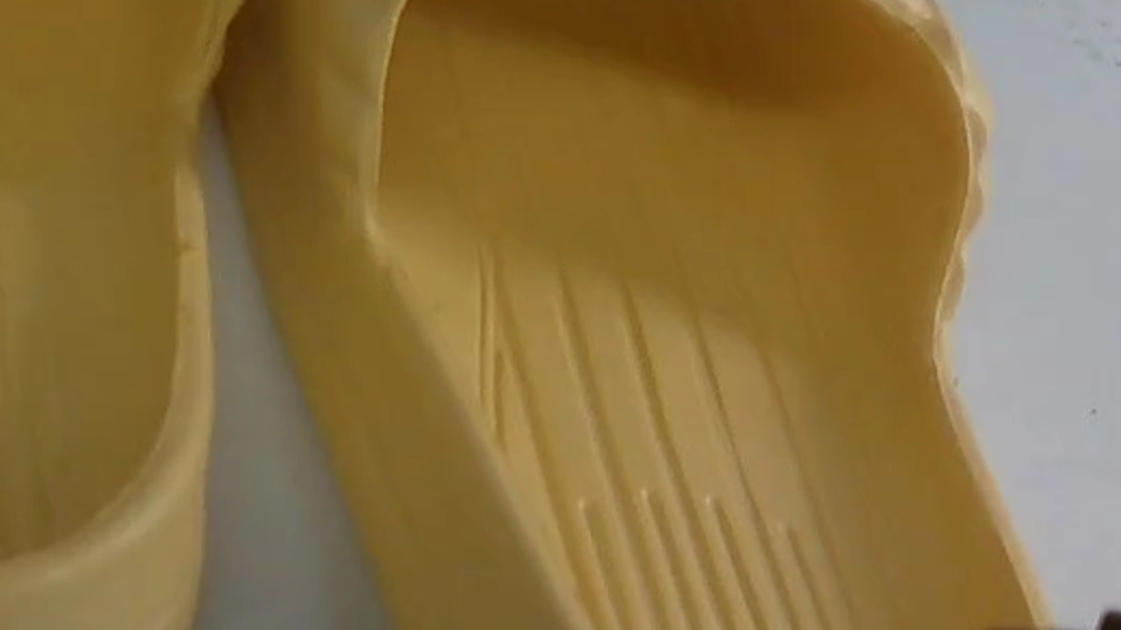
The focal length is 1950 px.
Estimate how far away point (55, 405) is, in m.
0.225
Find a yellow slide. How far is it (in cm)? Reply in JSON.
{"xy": [665, 358], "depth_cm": 26.6}
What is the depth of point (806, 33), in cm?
27.7
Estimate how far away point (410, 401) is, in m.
0.235
